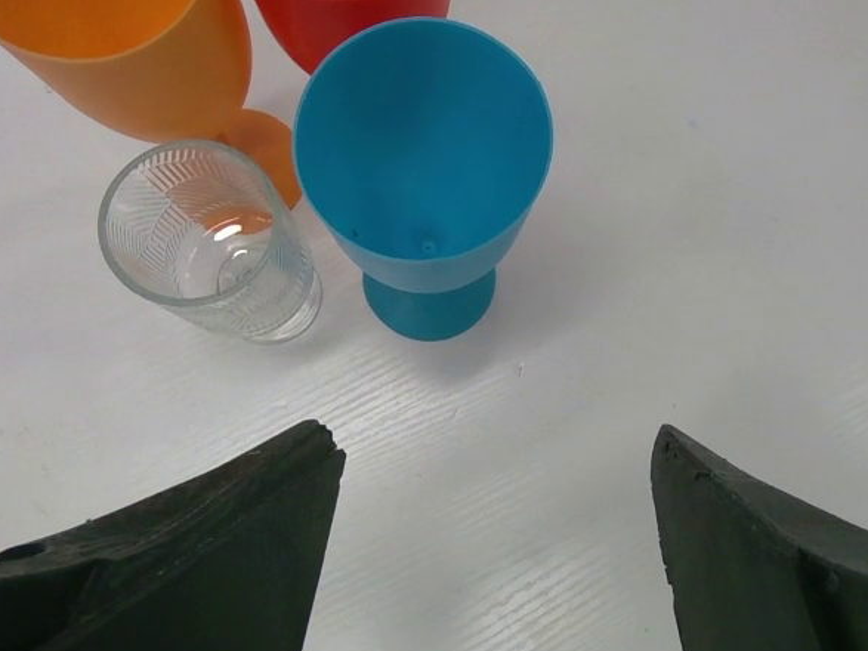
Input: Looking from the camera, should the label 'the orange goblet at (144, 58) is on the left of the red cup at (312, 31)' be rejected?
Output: no
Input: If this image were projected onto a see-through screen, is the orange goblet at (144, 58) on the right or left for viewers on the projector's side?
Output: left
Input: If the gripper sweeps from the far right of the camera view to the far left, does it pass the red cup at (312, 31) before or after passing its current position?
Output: after
